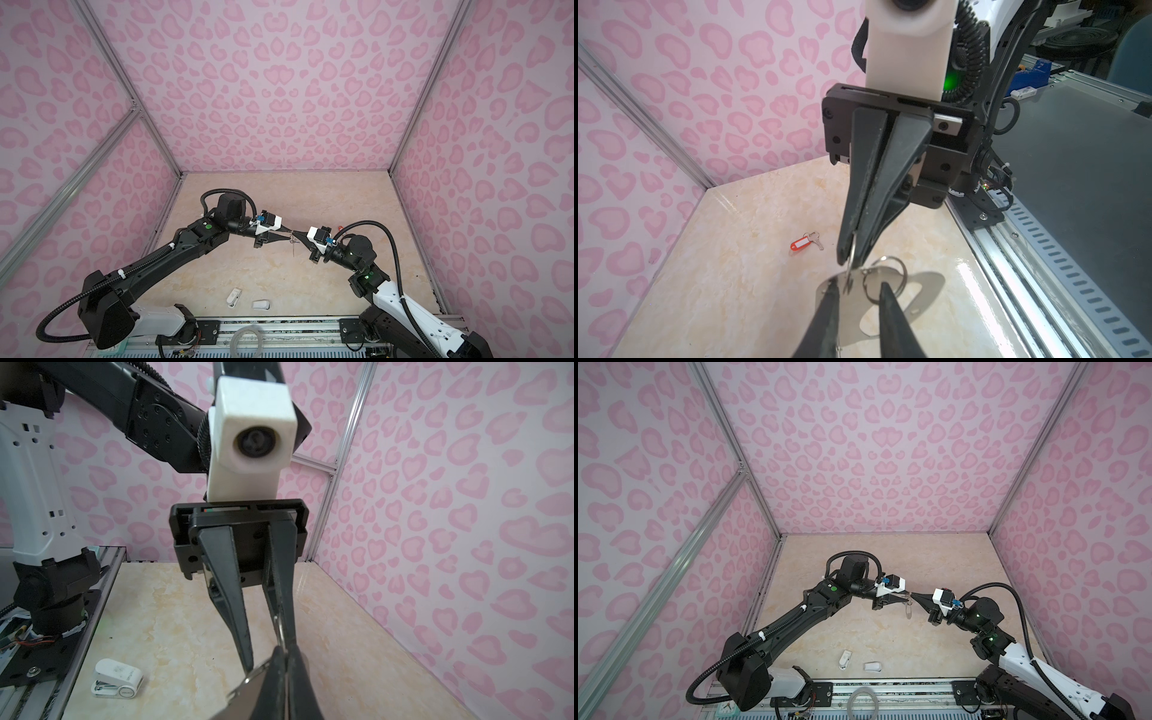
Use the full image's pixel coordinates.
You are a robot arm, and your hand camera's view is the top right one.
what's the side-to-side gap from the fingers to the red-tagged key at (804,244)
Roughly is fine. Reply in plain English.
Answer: Close to 11 cm left.
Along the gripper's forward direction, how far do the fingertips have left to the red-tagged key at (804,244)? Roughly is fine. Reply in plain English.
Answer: Looks like 28 cm.
